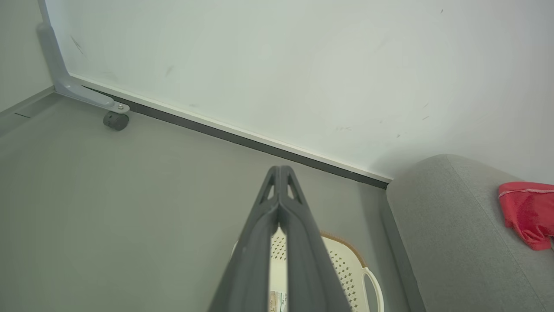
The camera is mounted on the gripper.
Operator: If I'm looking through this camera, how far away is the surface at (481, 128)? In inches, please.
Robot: Roughly 27.0 in
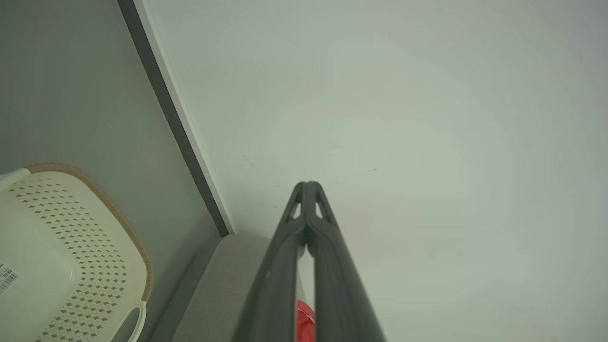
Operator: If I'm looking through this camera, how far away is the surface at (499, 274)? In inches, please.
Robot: Roughly 32.8 in
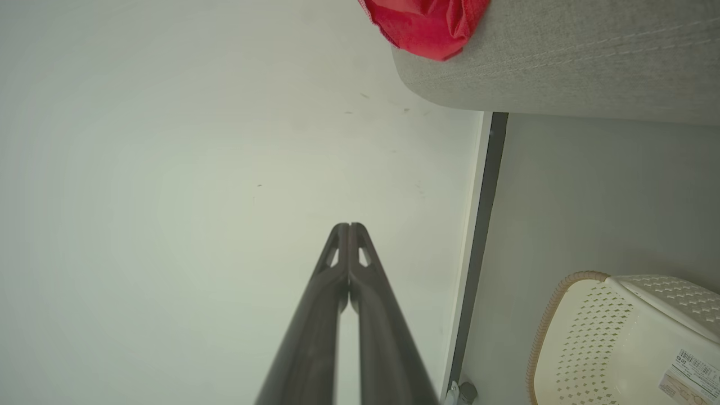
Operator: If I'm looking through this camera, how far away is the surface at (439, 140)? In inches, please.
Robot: Roughly 25.3 in
